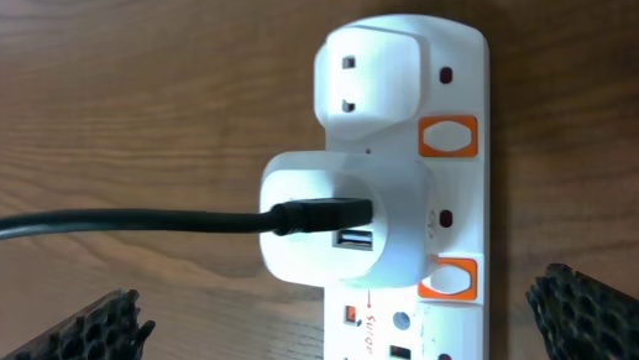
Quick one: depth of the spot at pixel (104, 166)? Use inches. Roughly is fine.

12

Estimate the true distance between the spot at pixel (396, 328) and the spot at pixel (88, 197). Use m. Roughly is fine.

0.27

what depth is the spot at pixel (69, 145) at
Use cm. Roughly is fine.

33

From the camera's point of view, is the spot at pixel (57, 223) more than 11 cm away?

no

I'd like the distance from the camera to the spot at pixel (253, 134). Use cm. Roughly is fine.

23

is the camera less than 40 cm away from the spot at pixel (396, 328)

yes

